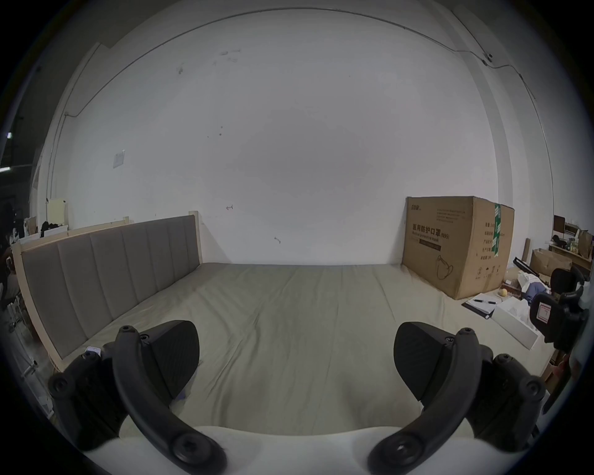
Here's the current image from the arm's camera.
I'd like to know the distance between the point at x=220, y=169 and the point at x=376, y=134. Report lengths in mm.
Approx. 1132 mm.

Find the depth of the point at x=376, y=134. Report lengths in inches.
Approx. 40.1 in.

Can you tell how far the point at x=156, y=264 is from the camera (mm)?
Approx. 699 mm.

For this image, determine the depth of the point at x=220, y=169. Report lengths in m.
Approx. 1.102 m.

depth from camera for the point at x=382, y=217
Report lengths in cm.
Approx. 113.4 cm.

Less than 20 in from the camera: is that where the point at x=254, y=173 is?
No.

